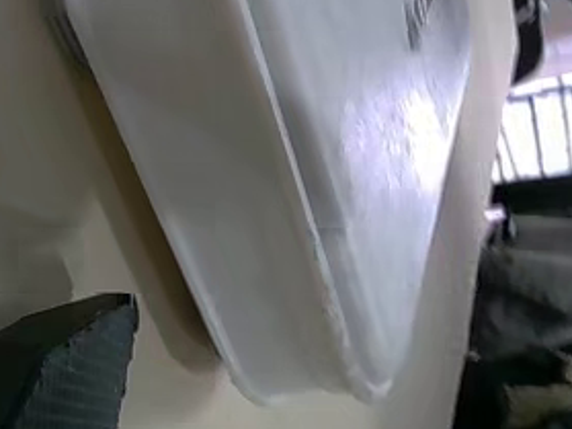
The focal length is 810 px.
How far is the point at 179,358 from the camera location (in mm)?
125

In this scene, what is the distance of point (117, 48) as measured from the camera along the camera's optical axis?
0.094m

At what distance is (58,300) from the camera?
0.334ft

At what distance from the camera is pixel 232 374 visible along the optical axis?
0.121 meters

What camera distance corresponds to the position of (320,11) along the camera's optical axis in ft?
0.323

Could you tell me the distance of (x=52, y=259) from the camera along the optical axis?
10.2 cm

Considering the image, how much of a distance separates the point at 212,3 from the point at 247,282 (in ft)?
0.121

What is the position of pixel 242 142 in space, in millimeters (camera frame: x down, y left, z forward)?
(-8, 5, 93)

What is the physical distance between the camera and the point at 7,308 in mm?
95

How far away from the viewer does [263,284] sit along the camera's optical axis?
0.346ft

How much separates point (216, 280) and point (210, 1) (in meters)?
0.038

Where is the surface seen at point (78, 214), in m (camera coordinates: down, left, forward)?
(0.000, 0.027, 0.107)

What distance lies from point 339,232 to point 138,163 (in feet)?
0.085

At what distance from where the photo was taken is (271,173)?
94 mm

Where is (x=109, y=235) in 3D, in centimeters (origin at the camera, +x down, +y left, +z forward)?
(0.3, 2.4, 11.2)
